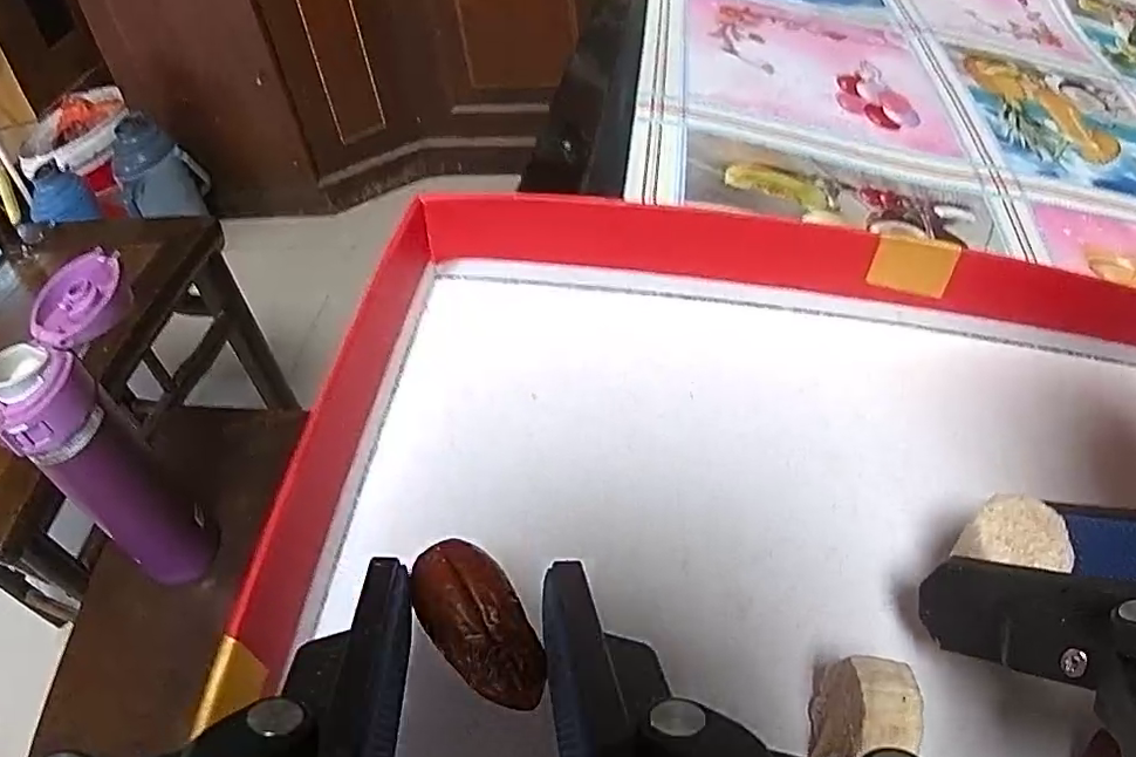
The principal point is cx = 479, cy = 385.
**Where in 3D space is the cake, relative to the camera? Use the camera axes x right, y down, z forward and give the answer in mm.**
(102, 27, 107)

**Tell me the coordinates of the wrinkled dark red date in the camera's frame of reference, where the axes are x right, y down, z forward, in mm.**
(1, 39, 110)

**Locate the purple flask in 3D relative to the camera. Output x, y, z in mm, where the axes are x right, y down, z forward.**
(-219, 43, 369)

